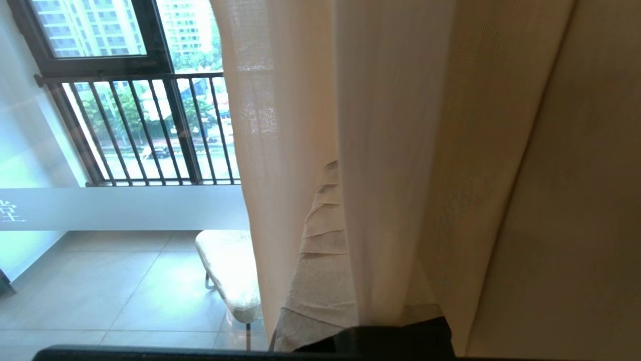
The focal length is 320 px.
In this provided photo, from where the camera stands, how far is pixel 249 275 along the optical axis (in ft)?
4.210

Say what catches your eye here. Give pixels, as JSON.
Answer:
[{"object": "pale curtains", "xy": [390, 150]}]
